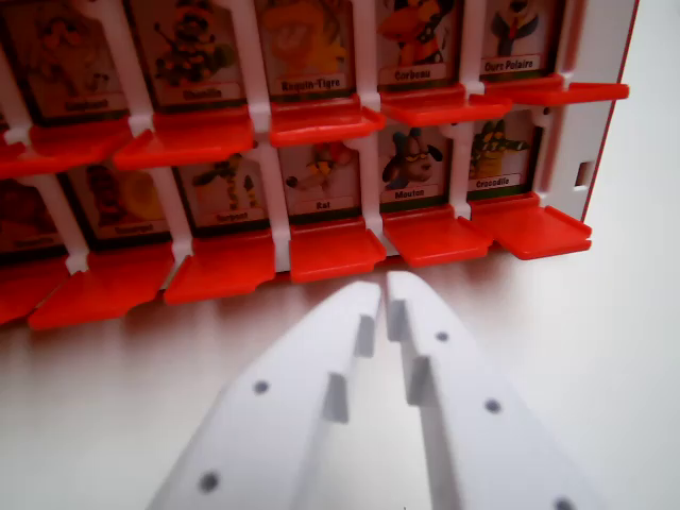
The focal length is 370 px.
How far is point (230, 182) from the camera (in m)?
0.12
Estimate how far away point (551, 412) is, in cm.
12.1
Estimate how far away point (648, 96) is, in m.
0.18
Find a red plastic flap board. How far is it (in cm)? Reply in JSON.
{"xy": [338, 249], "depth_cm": 11.4}
